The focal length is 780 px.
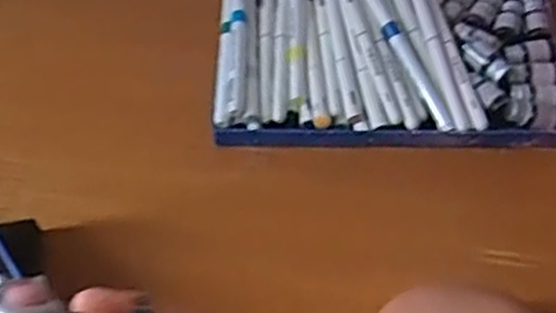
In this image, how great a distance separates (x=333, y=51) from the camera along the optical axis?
0.628 m

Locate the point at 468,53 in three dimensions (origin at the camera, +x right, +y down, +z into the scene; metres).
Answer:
(0.152, -0.083, 0.616)

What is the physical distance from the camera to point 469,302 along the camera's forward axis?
1.399 feet

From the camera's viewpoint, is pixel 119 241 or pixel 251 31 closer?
pixel 119 241

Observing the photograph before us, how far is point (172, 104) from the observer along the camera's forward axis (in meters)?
0.640

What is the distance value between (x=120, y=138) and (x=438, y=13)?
0.905 feet

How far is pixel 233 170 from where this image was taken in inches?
23.27

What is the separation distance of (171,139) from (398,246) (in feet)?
0.640

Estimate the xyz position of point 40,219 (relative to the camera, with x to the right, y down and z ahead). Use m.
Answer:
(-0.169, 0.045, 0.566)

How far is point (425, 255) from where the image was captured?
0.587 metres

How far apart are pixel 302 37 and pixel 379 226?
169 millimetres

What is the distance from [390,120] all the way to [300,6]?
0.140 meters

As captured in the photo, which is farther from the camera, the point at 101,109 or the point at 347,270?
the point at 101,109

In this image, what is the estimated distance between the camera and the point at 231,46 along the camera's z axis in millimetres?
632

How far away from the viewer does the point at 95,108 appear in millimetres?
643

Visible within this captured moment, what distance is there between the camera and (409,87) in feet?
1.980

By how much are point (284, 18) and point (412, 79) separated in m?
0.124

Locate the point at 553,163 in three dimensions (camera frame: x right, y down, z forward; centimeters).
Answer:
(20.9, 0.5, 57.8)

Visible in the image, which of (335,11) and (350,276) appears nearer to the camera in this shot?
(350,276)

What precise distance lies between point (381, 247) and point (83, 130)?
0.828 ft

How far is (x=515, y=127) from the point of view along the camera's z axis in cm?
58.4
